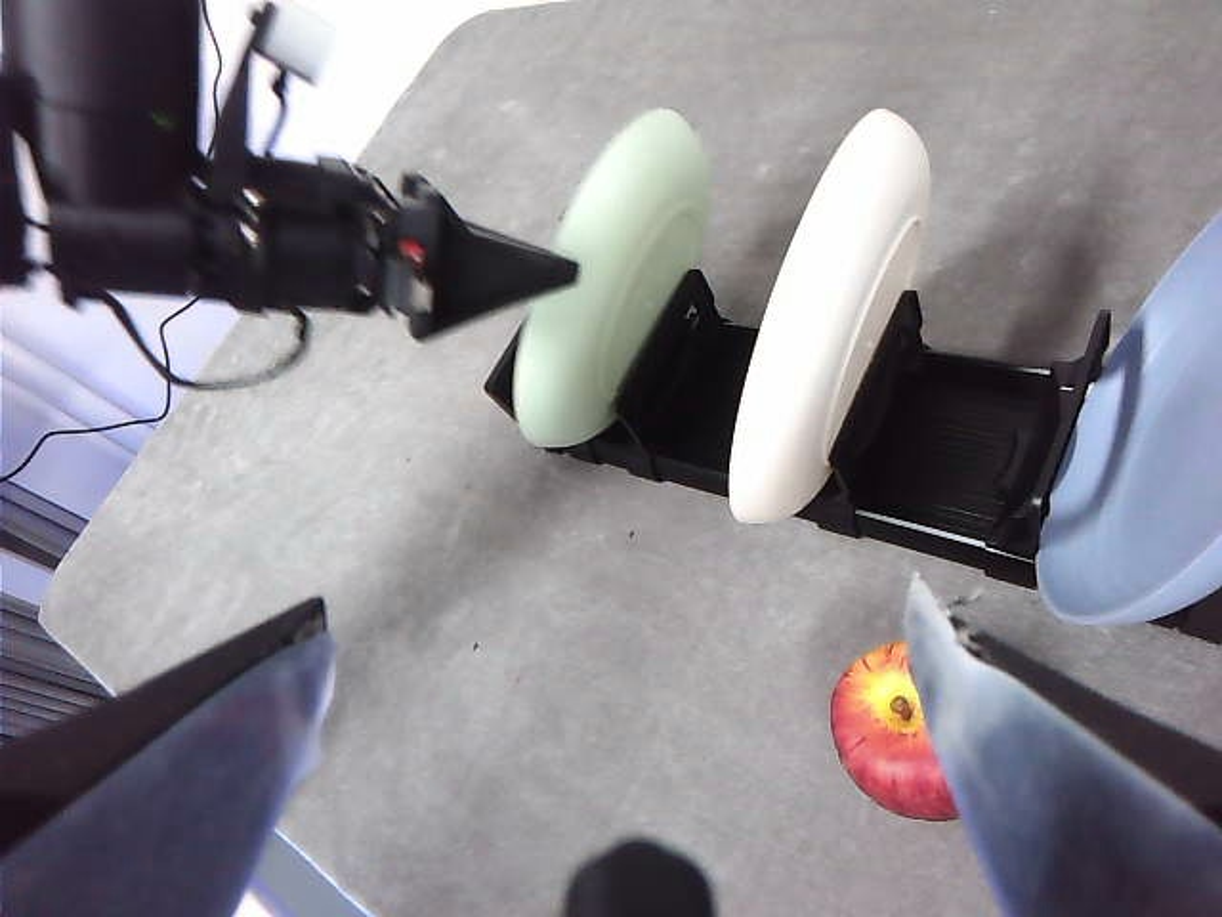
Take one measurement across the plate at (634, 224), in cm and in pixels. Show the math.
Physical size ≈ 18.7 cm
Opposite edges: (531, 440), (689, 124)
Apparent size = √((689 - 531)² + (440 - 124)²) = 353 px
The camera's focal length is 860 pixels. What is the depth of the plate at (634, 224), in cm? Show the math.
Depth = focal length × physical size / apparent size = 860 × 18.7 / 353 = 45.6 cm
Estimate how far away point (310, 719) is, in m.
0.120
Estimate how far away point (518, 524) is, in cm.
58.1
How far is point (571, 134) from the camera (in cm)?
79.1
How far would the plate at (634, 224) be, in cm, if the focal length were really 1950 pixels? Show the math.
Depth = focal length × physical size / apparent size = 1950 × 18.7 / 353 = 103.3 cm
